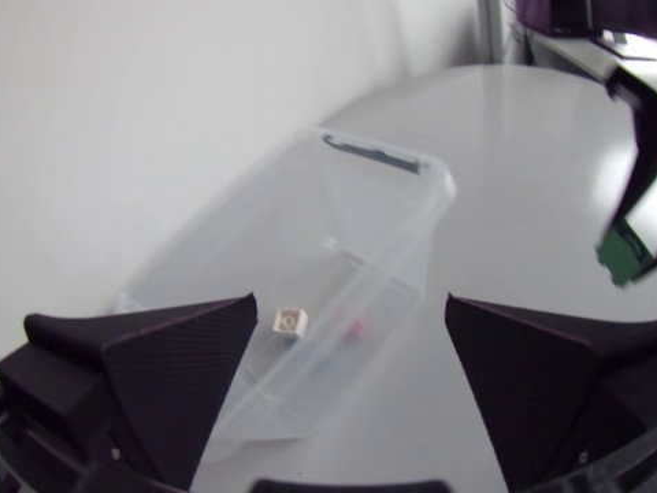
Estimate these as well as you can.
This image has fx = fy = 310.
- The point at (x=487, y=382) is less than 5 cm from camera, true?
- no
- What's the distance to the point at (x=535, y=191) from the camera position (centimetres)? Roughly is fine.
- It's about 39 cm away.
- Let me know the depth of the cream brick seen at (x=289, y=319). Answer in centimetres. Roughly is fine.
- 37 cm from the camera.
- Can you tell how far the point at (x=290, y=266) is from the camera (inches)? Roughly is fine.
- The point at (x=290, y=266) sits about 15 in away.
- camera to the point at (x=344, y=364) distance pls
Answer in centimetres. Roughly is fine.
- It's about 33 cm away.
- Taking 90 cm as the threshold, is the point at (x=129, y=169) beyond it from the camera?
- no
